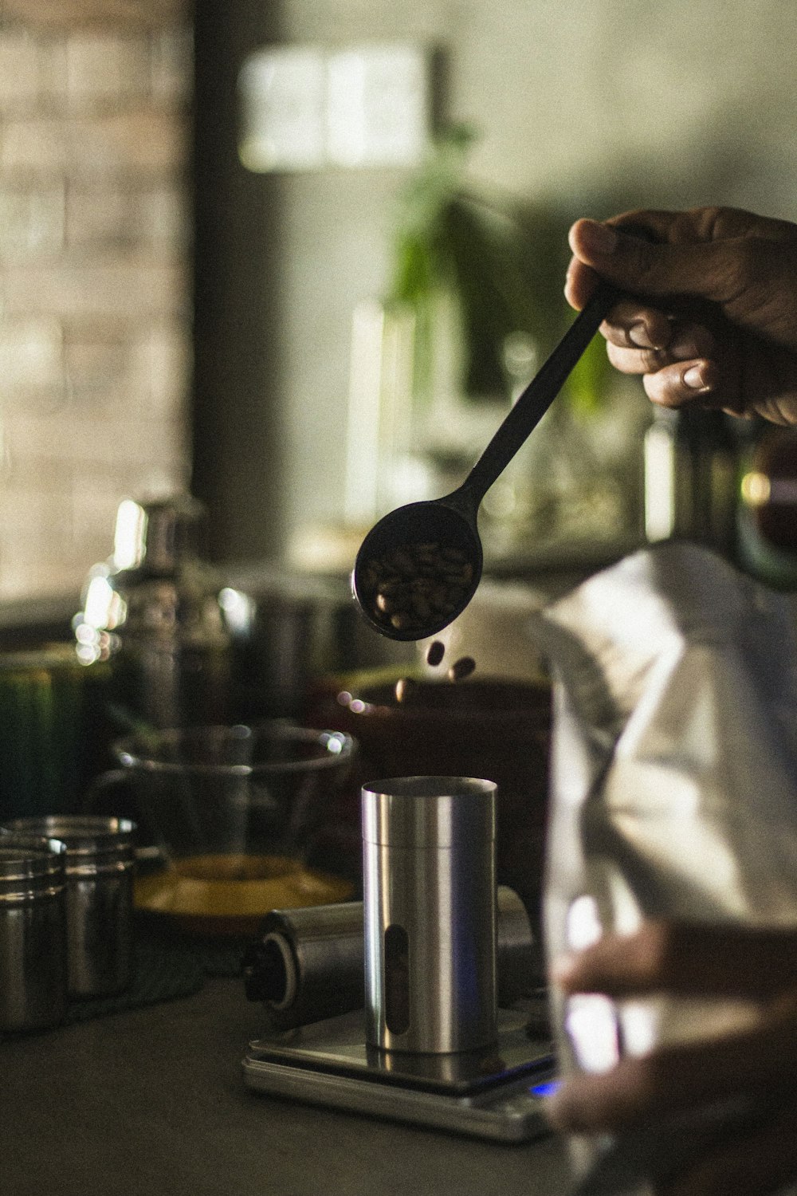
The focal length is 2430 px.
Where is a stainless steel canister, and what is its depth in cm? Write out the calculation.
Pixel: (334, 959)
Edges: (245, 969), (531, 942)
Size in the image = sqrt((531 - 245)^2 + (969 - 942)^2) = 287 px
Real size: about 10.8 cm
Depth = focal length * real size / size in the image = 2430 * 10.8 / 287 = 91.4 cm
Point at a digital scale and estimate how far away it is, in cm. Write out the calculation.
Pixel: (412, 1076)
Edges: (243, 1062), (551, 1091)
Size in the image = sqrt((551 - 243)^2 + (1091 - 1062)^2) = 309 px
Real size: about 10.7 cm
Depth = focal length * real size / size in the image = 2430 * 10.7 / 309 = 84.1 cm
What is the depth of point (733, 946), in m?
0.69
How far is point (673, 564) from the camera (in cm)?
81.0
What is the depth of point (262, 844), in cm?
108.7
